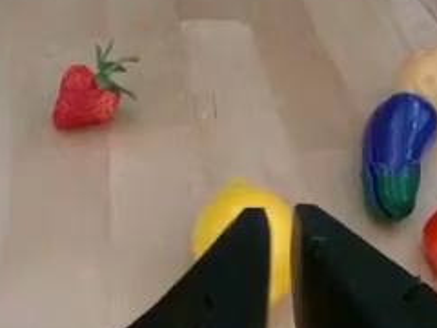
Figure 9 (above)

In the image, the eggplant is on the right.
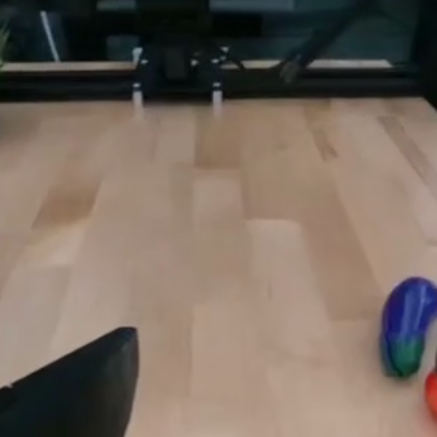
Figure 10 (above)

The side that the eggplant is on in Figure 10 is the right.
